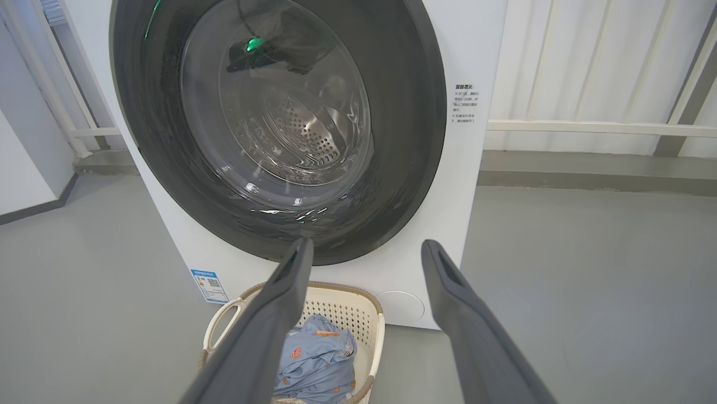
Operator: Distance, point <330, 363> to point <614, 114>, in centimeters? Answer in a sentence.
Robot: The segment joining point <330, 363> and point <614, 114> has a length of 130.1 cm.
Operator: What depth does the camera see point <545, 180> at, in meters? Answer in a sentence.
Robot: The range from the camera to point <545, 180> is 1.074 m.
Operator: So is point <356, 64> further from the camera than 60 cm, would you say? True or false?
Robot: False.
